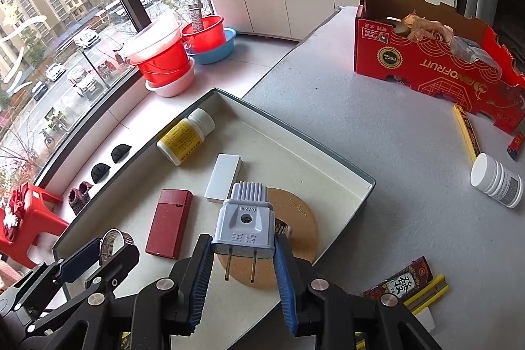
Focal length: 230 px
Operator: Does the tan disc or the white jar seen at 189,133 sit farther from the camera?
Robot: the white jar
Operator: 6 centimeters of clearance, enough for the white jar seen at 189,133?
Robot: yes
